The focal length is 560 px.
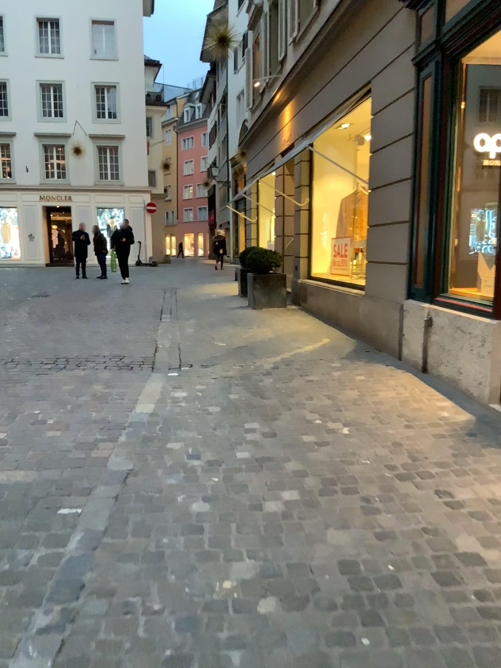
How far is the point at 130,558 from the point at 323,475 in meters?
1.14

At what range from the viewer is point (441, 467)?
296 centimetres

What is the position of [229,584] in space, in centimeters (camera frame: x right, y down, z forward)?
(-7, 92, 199)

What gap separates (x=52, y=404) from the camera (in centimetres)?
402

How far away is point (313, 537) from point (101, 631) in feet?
3.01

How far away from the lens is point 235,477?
2869mm

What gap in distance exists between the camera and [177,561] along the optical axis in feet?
6.98

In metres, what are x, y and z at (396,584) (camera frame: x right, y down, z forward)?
(0.53, 0.92, 1.99)

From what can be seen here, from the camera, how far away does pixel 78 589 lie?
6.42ft

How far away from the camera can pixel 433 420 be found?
12.1 feet

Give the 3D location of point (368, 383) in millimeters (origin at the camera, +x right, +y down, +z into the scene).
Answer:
(983, 472, 4609)

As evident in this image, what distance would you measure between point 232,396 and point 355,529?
80.7 inches

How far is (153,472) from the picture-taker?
293 cm

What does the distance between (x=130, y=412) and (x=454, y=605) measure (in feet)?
8.39

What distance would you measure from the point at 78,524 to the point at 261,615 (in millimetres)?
967

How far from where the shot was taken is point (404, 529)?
2.36 metres

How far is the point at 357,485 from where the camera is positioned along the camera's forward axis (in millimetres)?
2771

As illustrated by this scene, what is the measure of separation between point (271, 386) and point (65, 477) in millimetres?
2077
